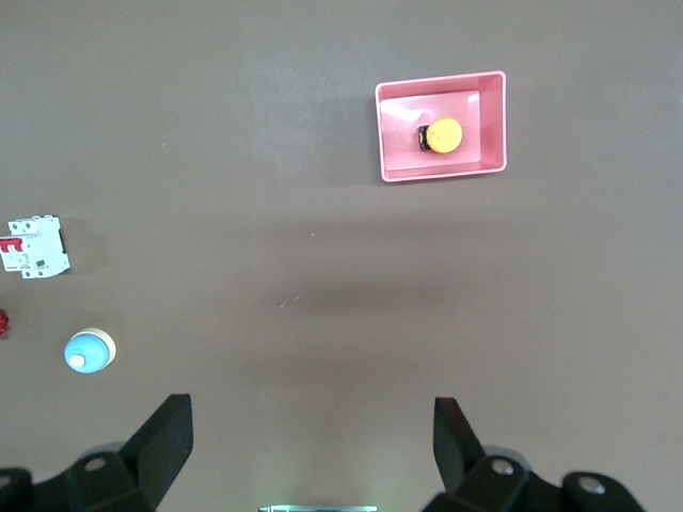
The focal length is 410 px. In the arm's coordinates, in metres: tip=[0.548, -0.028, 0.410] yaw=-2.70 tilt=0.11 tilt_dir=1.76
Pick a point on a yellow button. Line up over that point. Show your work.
Yellow button: at (444, 132)
Going straight down, the gripper lands at: (341, 235)
Offset right in the picture ≈ 0.117 m
Offset up in the picture ≈ 0.128 m
Picture right, in the arm's axes = (cos(yaw), sin(yaw)) = (cos(-2.70), sin(-2.70)) = (-0.904, -0.427)
Picture up, in the arm's axes = (-sin(yaw), cos(yaw)) = (0.427, -0.904)
Move = offset right · picture right + offset up · picture up = 0.117 · (-0.904, -0.427) + 0.128 · (0.427, -0.904) = (-0.051, -0.166) m
New position = tip + move = (0.548, -0.028) + (-0.051, -0.166) = (0.497, -0.194) m
Length of the move = √((-0.051)² + (-0.166)²) = 0.174 m
Already lined up (within 0.02 m)? 0.174 ≥ 0.02, so no
